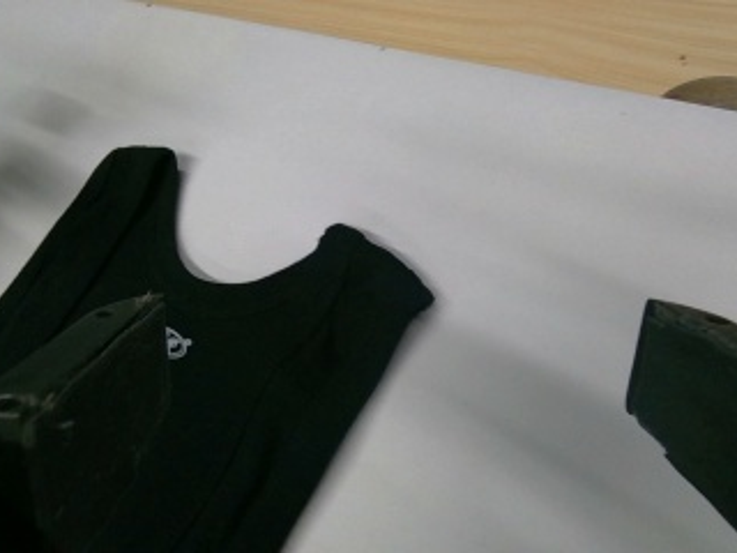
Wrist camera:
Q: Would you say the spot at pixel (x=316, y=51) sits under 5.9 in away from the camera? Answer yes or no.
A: no
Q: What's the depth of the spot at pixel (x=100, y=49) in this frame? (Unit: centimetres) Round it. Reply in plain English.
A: In this image, the depth of the spot at pixel (x=100, y=49) is roughly 34 cm.
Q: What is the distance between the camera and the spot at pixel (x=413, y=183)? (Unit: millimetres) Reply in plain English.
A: Along the camera's viewing axis, the spot at pixel (x=413, y=183) is 210 mm out.
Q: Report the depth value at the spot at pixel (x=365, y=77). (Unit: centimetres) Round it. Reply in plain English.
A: The spot at pixel (x=365, y=77) has a depth from the camera of 25 cm.
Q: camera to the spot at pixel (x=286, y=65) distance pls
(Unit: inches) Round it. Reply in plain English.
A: From the lens, the spot at pixel (x=286, y=65) is about 11 in away.
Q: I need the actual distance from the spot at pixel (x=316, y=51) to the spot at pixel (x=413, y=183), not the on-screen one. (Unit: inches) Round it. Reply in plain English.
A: The Euclidean distance from the spot at pixel (x=316, y=51) to the spot at pixel (x=413, y=183) measures 4 in.
